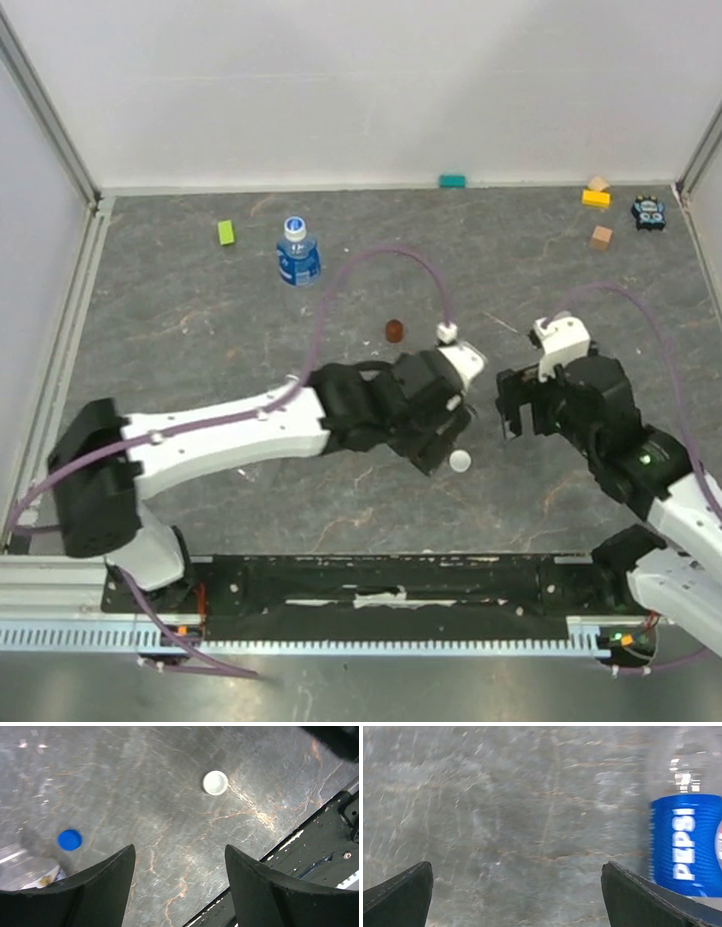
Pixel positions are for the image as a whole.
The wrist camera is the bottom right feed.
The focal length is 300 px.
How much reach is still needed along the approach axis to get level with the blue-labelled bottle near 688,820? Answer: Only counting the approach direction, the blue-labelled bottle near 688,820 is forward of the fingertip plane by 0.065 meters.
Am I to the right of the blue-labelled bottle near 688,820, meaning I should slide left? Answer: No
